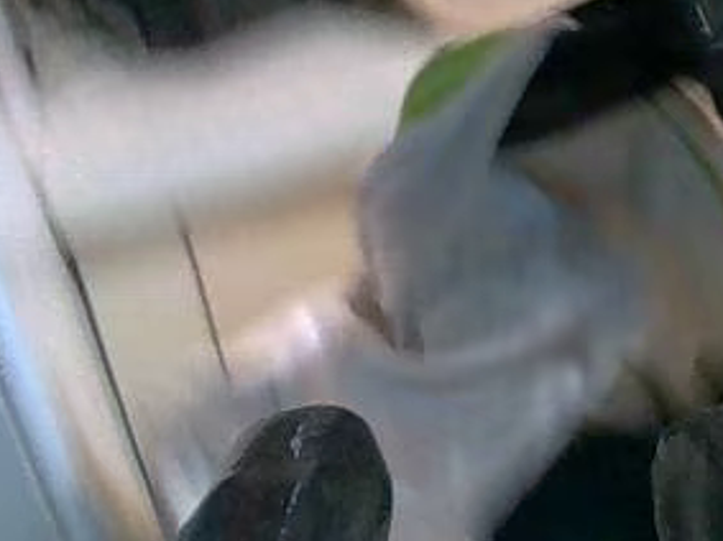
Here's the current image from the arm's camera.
the point at (x=496, y=77) or the point at (x=295, y=534) farther away	the point at (x=496, y=77)
sensor-to-point at (x=507, y=185) distance	34 centimetres
the point at (x=675, y=389) range from camera	37 centimetres
the point at (x=496, y=105) distance from the point at (x=295, y=534)	25 centimetres
range to the point at (x=433, y=289)	36 centimetres
